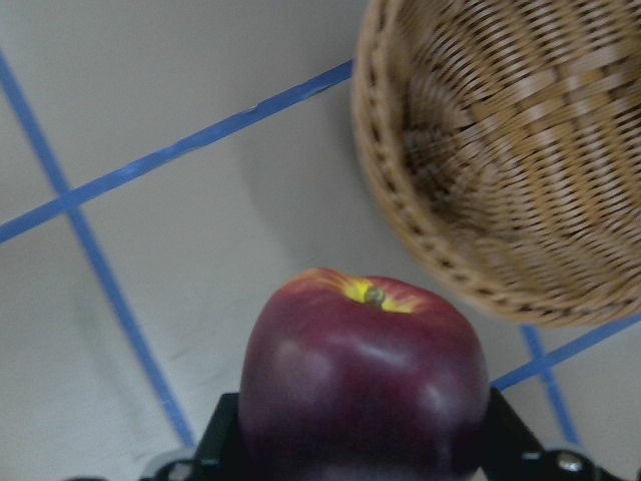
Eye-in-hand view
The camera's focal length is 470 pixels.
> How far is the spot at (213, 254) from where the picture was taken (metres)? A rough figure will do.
About 0.30 m.
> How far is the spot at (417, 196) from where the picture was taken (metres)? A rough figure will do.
About 0.28 m.
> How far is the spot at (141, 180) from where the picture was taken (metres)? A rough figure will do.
About 0.29 m.
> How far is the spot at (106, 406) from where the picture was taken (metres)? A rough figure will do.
About 0.30 m.
